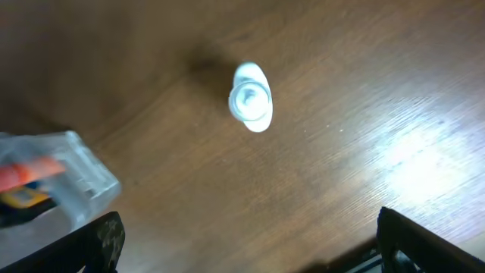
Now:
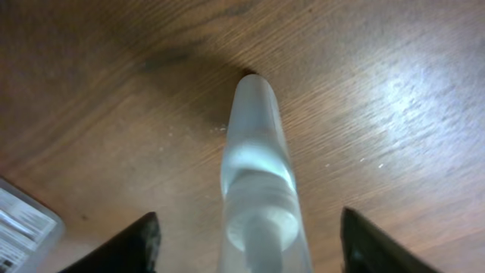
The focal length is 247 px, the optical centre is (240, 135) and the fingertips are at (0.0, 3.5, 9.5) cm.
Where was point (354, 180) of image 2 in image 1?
[325, 142]
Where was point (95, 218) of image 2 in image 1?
[143, 184]
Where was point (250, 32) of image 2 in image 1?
[249, 48]
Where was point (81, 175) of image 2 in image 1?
[142, 146]
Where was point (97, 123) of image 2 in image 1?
[159, 106]
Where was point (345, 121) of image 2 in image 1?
[311, 99]
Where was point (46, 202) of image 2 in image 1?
[113, 171]
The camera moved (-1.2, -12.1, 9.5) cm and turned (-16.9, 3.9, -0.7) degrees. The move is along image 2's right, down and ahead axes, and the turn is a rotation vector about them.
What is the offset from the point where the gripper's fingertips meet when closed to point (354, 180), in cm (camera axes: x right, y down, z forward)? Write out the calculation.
Match in image 1: (325, 142)
Lens distortion: small
Without the rotation = (325, 142) rotated by (16.9, -3.9, 0.7) degrees = (309, 69)
Parallax in y = 69 - 180 = -111 px
Pixels from centre = 69 - 135 = -66 px
Depth = (focal length * move down - pixels from centre * move ahead) / parallax = (247 * (-12.1) - (-66) * 9.5) / (-111) = (-2988.7 - (-627)) / (-111) = -2361.7 / (-111) = 21.3 cm
Right of the camera = (x - centre x) * depth / focal length = (354 - 240) * 21.3 / 247 = 9.8 cm
Down from the camera = (y - centre y) * depth / focal length = (180 - 135) * 21.3 / 247 = 3.9 cm
From the fingertips = (right, down, depth) - fingertips = (9.8, 3.9, 21.3) - (0.0, 3.5, 9.5) = (9.8, 0.4, 11.8) cm
If I closed now, would that point be between the fingertips? no
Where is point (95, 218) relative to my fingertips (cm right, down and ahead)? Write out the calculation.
Match in image 1: (143, 184)
Lens distortion: small
Without the rotation = (143, 184) rotated by (16.9, -3.9, 0.7) degrees = (124, 109)
Parallax in y = 109 - 218 = -109 px
Pixels from centre = 109 - 135 = -26 px
Depth = (focal length * move down - pixels from centre * move ahead) / parallax = (247 * (-12.1) - (-26) * 9.5) / (-109) = (-2988.7 - (-247)) / (-109) = -2741.7 / (-109) = 25.2 cm
Right of the camera: about -15.0 cm
Down from the camera: about 8.6 cm
From the fingertips = (right, down, depth) - fingertips = (-15.0, 8.6, 25.2) - (0.0, 3.5, 9.5) = (-15.0, 5.1, 15.7) cm
If I closed now, would that point be between the fingertips? no
